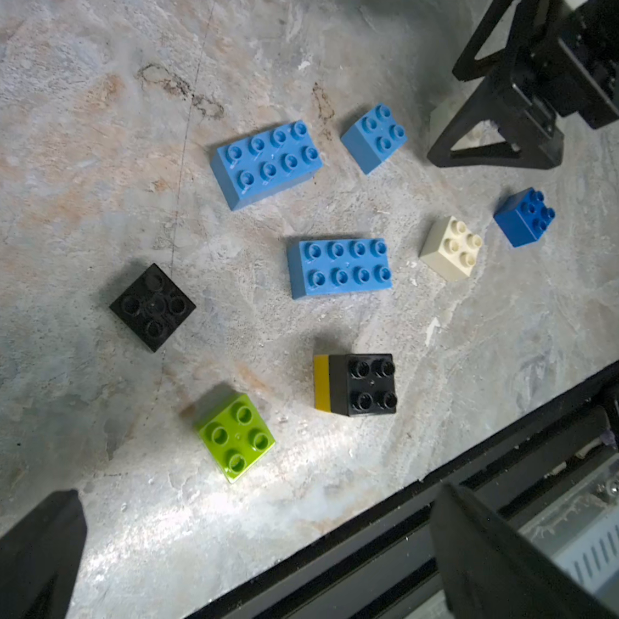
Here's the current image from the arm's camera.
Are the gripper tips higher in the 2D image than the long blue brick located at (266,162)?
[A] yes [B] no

B

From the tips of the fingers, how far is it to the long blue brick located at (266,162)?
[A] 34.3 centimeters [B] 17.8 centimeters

B

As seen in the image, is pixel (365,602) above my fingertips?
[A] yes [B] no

B

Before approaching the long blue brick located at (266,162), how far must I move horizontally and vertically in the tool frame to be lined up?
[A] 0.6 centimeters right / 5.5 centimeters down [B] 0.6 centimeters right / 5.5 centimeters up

B

